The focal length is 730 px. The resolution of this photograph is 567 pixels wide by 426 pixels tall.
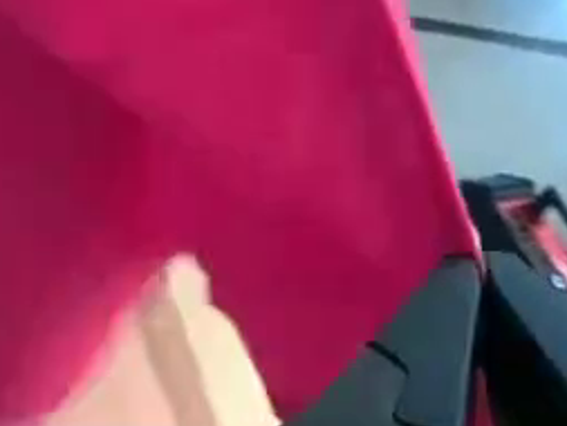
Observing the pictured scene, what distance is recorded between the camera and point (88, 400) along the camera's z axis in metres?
0.474

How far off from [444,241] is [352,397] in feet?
0.181

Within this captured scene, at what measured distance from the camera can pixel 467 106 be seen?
247.1cm

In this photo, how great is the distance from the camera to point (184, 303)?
0.541 meters

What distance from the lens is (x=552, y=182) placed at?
7.923 ft

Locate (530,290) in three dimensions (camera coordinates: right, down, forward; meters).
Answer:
(0.030, 0.010, 0.086)

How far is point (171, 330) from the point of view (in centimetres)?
52.4

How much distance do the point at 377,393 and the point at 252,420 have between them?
0.461m

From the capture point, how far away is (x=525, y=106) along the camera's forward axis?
2.636m

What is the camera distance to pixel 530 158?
8.006 ft

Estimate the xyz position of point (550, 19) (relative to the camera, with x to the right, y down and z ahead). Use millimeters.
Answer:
(1247, -912, 3215)

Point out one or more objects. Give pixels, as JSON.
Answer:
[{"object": "slack sheet", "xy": [117, 84]}]

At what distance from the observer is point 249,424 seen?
19.90 inches
